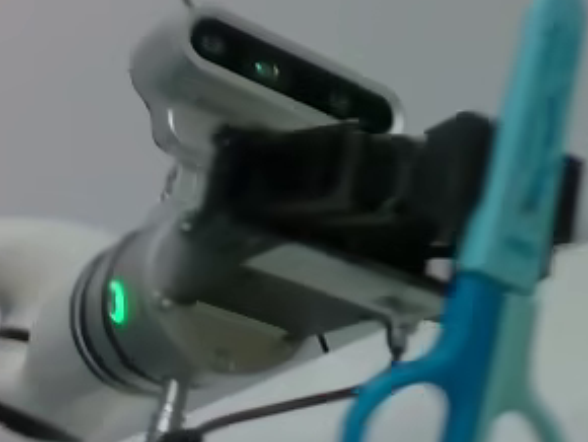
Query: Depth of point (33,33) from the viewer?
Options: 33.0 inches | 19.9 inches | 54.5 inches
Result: 33.0 inches
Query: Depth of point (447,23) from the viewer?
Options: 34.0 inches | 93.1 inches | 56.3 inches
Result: 34.0 inches
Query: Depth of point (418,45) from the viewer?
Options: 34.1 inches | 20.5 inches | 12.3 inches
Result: 34.1 inches
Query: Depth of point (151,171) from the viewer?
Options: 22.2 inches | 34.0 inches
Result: 34.0 inches
